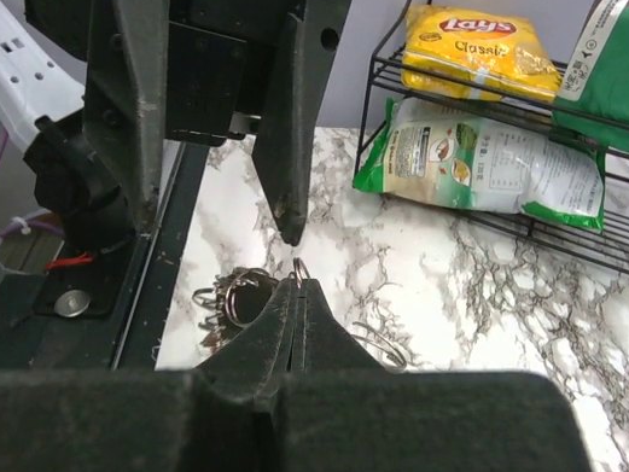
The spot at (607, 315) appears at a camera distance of 18.5 in.
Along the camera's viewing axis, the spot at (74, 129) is 15.6 in out.
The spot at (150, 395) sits 1.3 in from the camera.
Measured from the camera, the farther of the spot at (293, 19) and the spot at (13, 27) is the spot at (13, 27).
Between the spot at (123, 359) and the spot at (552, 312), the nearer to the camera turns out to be the spot at (123, 359).
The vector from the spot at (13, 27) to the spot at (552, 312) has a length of 21.6 in.
